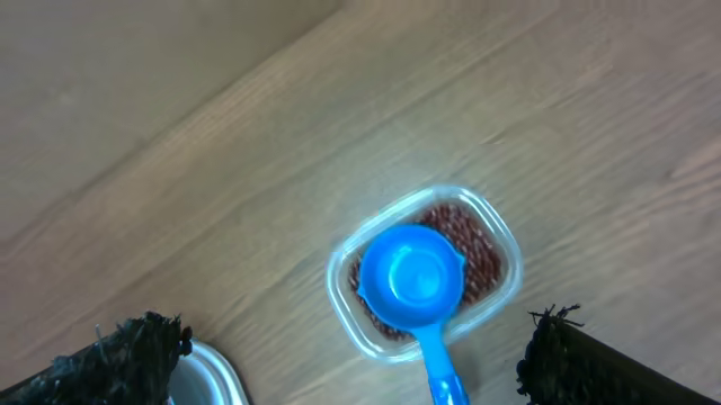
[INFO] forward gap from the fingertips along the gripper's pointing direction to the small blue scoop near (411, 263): 205 millimetres
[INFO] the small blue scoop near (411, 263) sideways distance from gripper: 47 millimetres to the right
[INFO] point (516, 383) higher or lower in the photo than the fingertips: lower
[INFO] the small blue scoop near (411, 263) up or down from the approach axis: down
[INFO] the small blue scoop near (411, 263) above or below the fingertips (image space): above
